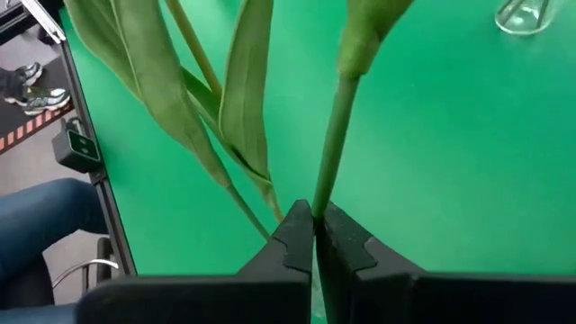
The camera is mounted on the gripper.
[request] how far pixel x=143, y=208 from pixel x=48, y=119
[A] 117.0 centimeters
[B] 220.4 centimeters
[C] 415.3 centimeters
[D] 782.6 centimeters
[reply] [B]
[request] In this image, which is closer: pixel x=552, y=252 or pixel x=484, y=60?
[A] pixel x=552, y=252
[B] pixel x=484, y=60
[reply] [A]
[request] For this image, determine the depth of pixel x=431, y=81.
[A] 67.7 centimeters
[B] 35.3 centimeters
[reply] [B]
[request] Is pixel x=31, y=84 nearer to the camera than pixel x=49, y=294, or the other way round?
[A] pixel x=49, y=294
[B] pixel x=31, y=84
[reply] [A]
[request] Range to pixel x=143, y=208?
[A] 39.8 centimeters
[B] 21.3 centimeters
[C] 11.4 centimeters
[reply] [A]
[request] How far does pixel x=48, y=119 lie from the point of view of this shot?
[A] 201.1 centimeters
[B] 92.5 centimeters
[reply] [A]
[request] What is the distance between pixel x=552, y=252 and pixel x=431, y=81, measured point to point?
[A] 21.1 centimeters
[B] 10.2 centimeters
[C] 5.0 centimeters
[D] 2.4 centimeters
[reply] [A]
